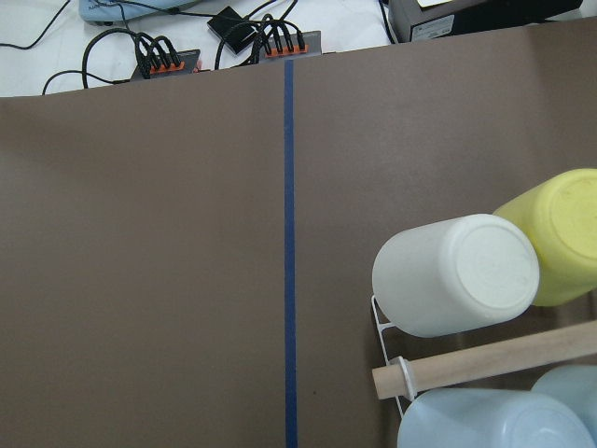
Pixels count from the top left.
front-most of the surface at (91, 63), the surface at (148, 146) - the surface at (148, 146)
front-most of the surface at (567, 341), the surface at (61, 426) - the surface at (567, 341)
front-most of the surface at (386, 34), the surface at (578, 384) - the surface at (578, 384)
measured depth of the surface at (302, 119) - 450 millimeters
